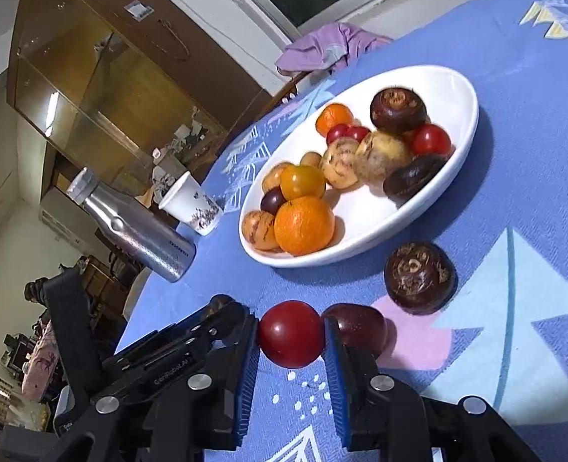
**Find the depth of the point at column 278, row 258. (in cm) Format: JSON**
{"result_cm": 24}

**So how far is the point at column 283, row 452 from the point at column 278, row 258 (cm)? Format: JSON**
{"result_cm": 14}

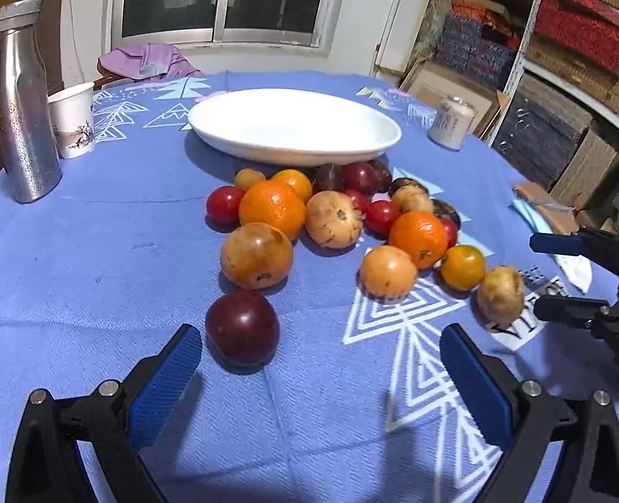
**Find the depth of the point at column 165, row 34. (in cm) Format: JSON**
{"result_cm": 101}

**So how far is the point at column 309, row 461 from the point at column 191, row 82 (cm)? Format: JSON**
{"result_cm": 62}

